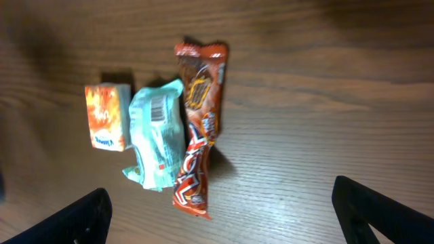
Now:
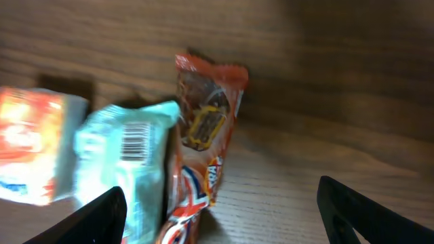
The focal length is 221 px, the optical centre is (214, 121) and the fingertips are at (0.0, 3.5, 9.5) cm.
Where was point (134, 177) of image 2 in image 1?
[160, 131]
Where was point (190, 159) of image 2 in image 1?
[191, 116]
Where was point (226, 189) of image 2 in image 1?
[225, 132]
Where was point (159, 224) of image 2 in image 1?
[182, 157]
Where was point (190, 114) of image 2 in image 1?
[187, 86]
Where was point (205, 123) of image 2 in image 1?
[197, 92]
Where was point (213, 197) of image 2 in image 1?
[211, 138]
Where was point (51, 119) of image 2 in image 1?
[112, 102]
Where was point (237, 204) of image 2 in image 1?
[234, 142]
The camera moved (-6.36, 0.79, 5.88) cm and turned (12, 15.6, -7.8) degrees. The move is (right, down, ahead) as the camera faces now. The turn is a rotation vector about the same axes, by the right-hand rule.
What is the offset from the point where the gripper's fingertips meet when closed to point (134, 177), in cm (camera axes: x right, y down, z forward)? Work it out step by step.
Match in image 1: (160, 131)
Lens distortion: small
Without the rotation = (160, 131) rotated by (-12, -15.6, 7.8) degrees = (82, 169)
Disparity in x = 82 - 134 = -52 px
Pixels from centre = 82 - 214 = -132 px
Depth = (focal length × move right - pixels from centre × move ahead) / disparity = (221 × (-6.36) - (-132) × 5.88) / (-52) = (-1405.56 - (-776.16)) / (-52) = -629.4 / (-52) = 12.1 cm
Right of the camera = (x - centre x) × depth / focal length = (134 - 214) × 12.1 / 221 = -4.4 cm
Down from the camera = (y - centre y) × depth / focal length = (177 - 121) × 12.1 / 221 = 3.1 cm
From the fingertips = (right, down, depth) - fingertips = (-4.4, 3.1, 12.1) - (0.0, 3.5, 9.5) = (-4.4, -0.4, 2.6) cm
If I closed now, would that point be between the fingertips? no
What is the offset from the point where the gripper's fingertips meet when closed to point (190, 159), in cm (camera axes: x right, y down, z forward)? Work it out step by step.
Match in image 1: (191, 116)
Lens distortion: small
Without the rotation = (191, 116) rotated by (-12, -15.6, 7.8) degrees = (123, 156)
Disparity in x = 123 - 190 = -67 px
Pixels from centre = 123 - 214 = -91 px
Depth = (focal length × move right - pixels from centre × move ahead) / disparity = (221 × (-6.36) - (-91) × 5.88) / (-67) = (-1405.56 - (-535.08)) / (-67) = -870.48 / (-67) = 13.0 cm
Right of the camera = (x - centre x) × depth / focal length = (190 - 214) × 13.0 / 221 = -1.4 cm
Down from the camera = (y - centre y) × depth / focal length = (159 - 121) × 13.0 / 221 = 2.2 cm
From the fingertips = (right, down, depth) - fingertips = (-1.4, 2.2, 13.0) - (0.0, 3.5, 9.5) = (-1.4, -1.3, 3.5) cm
If I closed now, would that point be between the fingertips? no
